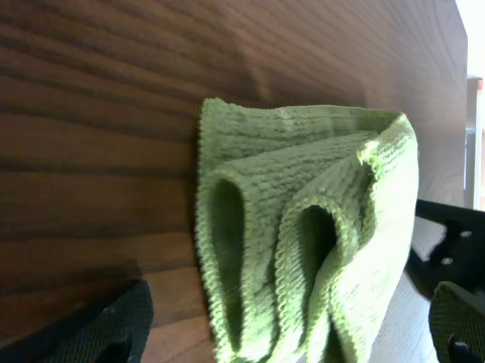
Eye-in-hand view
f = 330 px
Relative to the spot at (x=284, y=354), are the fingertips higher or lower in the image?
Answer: higher
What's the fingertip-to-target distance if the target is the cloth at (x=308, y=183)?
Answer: 1.5in
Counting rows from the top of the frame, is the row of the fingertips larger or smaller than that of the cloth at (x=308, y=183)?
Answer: larger
